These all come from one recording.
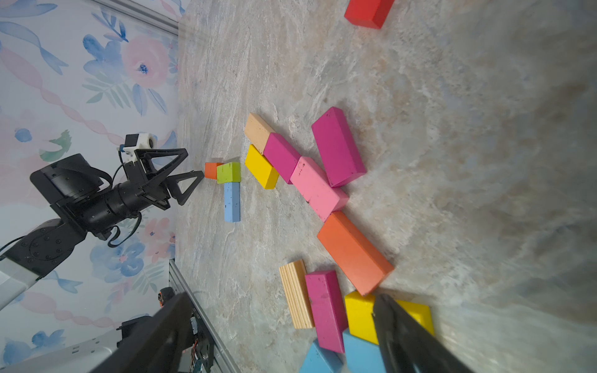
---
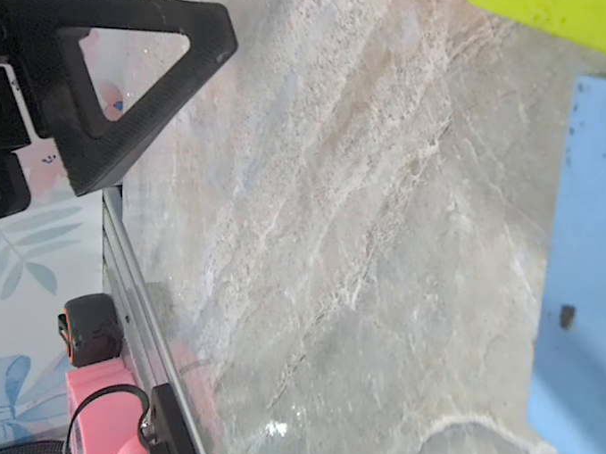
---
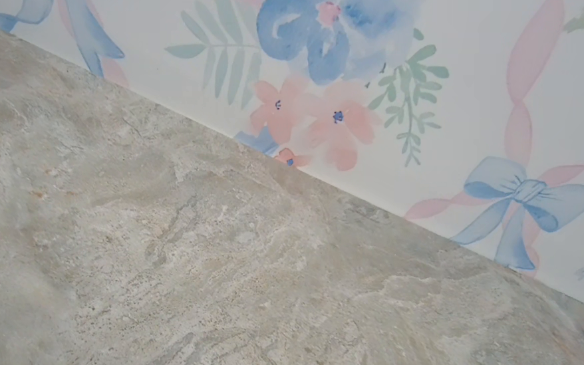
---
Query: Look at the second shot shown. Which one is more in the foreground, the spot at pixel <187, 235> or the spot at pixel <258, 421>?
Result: the spot at pixel <258, 421>
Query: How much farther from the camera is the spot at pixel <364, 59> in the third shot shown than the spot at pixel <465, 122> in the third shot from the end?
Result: 378 millimeters
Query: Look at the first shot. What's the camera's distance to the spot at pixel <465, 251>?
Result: 129 millimeters
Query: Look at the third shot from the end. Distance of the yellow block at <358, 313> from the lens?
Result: 165 millimeters
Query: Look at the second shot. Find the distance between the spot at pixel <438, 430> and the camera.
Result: 159 millimeters
